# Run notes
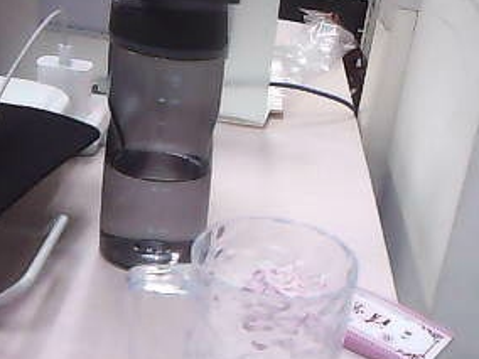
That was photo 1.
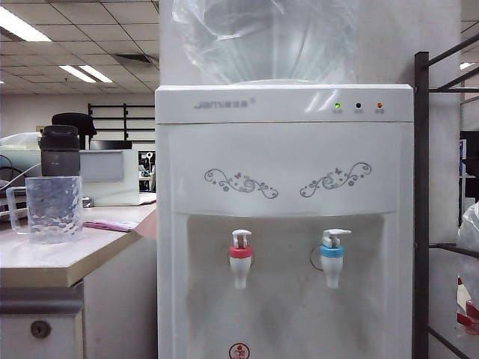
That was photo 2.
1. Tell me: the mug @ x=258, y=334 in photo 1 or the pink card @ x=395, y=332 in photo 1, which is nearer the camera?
mug
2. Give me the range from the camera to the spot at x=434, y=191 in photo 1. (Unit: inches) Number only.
22.8
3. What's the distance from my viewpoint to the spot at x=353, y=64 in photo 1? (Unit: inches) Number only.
44.0
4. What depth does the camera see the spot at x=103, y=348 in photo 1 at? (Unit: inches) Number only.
17.1
